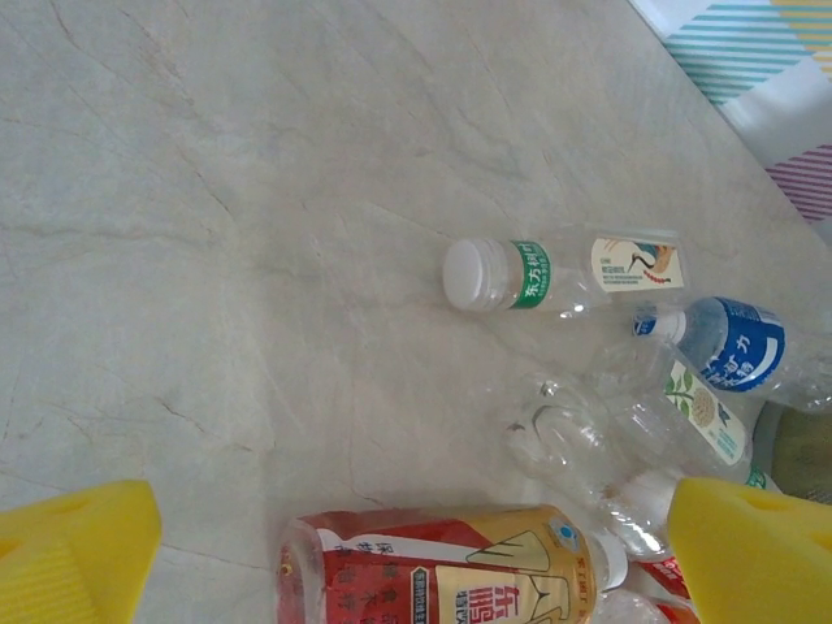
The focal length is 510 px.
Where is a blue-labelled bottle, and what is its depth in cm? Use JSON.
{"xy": [741, 345], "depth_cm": 34.3}
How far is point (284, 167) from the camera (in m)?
0.277
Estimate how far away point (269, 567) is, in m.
0.237
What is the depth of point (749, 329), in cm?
34.6
